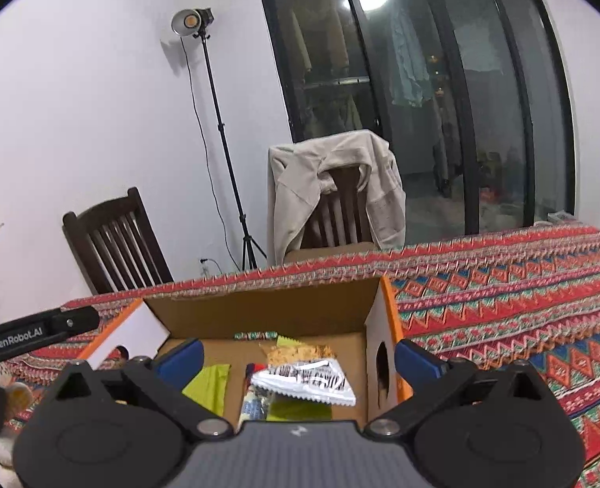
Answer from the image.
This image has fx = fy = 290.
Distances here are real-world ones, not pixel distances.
- measured distance the spot at column 264, row 243 to the spot at column 182, row 103: 1.01 meters
- depth of the spot at column 182, row 103: 1.50 meters
- distance from camera to the spot at column 177, row 215: 1.34 meters
- the spot at column 215, row 215 / the spot at column 421, row 128 distance: 1.57 meters
- depth reading for the spot at column 215, row 215: 1.73 meters
- depth to the spot at column 421, row 128: 1.92 meters
- camera depth of the spot at column 264, row 243: 1.83 meters
- camera-to-spot at column 260, row 250 distance: 1.83 meters
